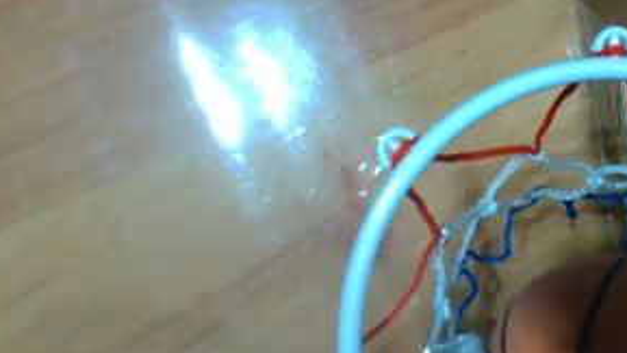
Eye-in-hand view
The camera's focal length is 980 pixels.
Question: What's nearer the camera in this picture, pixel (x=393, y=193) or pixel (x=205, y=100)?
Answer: Of pixel (x=393, y=193) and pixel (x=205, y=100), the shallower in depth is pixel (x=393, y=193).

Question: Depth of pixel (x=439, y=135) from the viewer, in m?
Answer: Seen from the camera, pixel (x=439, y=135) lies at a depth of 0.245 m.

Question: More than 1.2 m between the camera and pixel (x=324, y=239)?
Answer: No

